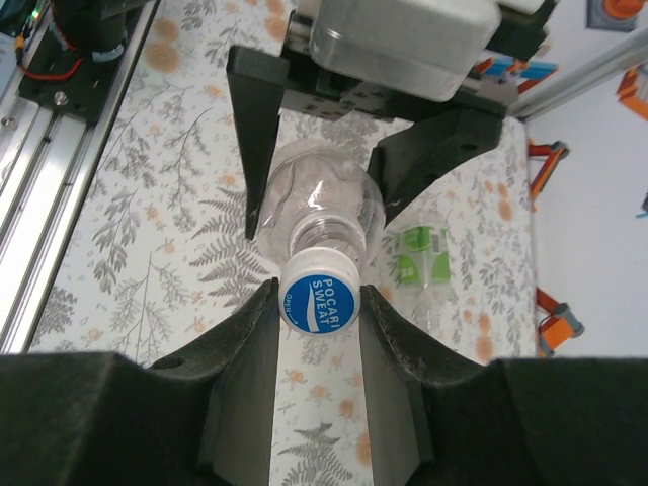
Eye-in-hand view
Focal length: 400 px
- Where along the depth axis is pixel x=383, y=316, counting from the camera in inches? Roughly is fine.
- 4 inches.
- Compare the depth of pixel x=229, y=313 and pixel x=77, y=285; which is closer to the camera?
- Pixel x=77, y=285.
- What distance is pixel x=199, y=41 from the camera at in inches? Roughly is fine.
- 20 inches.
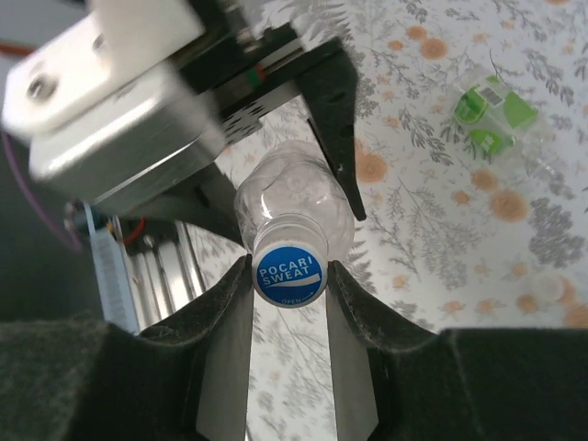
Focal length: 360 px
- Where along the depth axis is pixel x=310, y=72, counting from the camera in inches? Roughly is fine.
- 5 inches.
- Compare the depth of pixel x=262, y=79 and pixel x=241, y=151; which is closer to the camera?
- Pixel x=262, y=79.
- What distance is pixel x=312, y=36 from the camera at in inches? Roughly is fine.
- 23 inches.
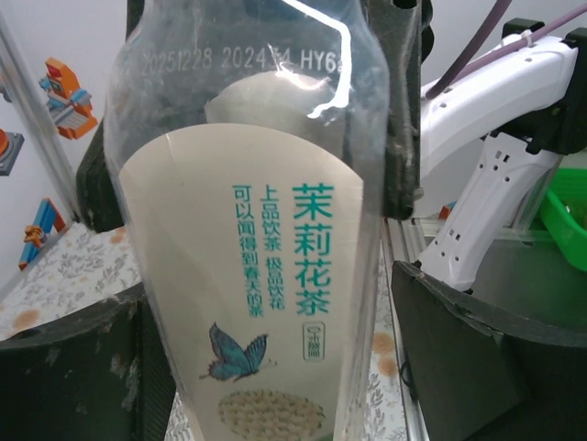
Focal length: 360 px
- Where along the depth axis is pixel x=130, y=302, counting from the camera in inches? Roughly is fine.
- 4 inches.
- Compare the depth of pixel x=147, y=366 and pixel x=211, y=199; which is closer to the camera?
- Pixel x=211, y=199.
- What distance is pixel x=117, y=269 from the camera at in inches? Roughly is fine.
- 28 inches.
